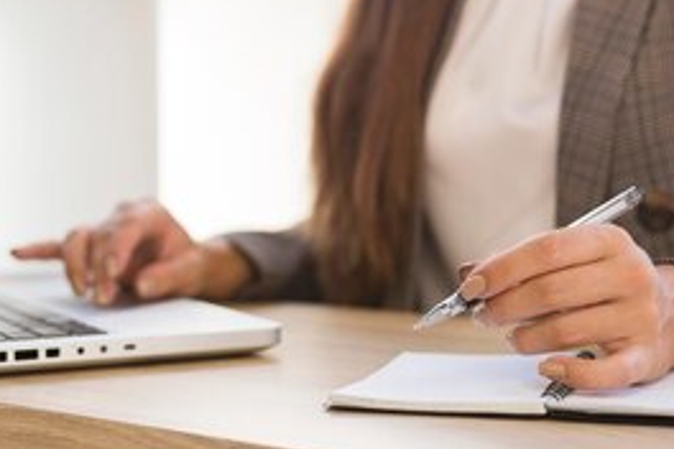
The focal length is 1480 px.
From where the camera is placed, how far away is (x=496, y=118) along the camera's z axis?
4.08 ft

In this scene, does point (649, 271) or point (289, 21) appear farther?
point (289, 21)

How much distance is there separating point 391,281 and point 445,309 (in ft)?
1.97

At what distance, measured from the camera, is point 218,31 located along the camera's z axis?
2.13m

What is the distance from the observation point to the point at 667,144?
1.11m

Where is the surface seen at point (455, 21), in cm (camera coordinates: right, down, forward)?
(11, -18, 132)

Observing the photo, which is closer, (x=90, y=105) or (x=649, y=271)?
(x=649, y=271)

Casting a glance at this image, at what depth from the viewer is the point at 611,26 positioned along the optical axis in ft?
3.73

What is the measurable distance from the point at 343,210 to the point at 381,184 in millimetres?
44

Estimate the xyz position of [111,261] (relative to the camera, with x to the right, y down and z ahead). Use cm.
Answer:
(-16, 3, 107)

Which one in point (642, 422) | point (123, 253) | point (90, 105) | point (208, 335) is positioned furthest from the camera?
point (90, 105)

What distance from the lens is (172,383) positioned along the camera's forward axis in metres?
0.76

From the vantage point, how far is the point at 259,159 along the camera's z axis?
2.16 m

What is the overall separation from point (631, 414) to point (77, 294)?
1.80 ft

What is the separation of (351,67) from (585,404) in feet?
2.45

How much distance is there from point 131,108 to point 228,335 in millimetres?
1018

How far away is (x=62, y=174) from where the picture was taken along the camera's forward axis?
187 cm

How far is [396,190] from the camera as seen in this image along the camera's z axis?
126 centimetres

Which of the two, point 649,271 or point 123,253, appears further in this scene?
point 123,253

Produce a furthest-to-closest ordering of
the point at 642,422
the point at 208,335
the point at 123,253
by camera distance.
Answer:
the point at 123,253, the point at 208,335, the point at 642,422

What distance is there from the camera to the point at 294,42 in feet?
7.08

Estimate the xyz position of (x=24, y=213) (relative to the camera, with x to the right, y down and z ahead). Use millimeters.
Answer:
(-392, -15, 1863)

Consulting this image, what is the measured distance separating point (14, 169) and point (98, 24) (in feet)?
0.72
